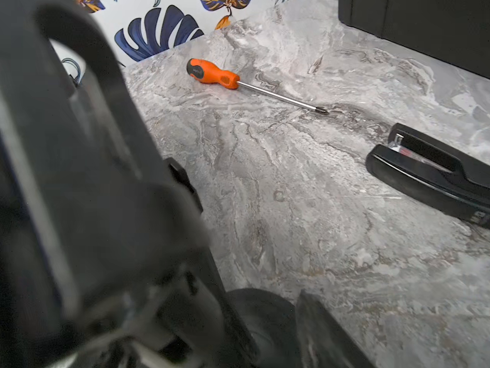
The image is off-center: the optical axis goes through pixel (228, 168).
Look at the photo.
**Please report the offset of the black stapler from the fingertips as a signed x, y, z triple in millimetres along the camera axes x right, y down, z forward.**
(177, -43, 120)

